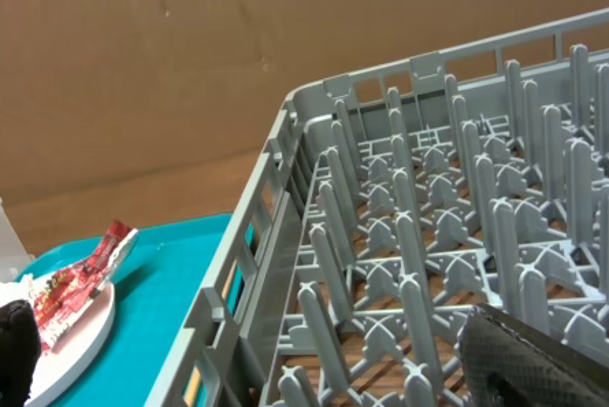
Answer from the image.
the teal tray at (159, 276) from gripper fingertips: 15 in.
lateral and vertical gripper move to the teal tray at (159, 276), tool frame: Left: 4 in and down: 9 in.
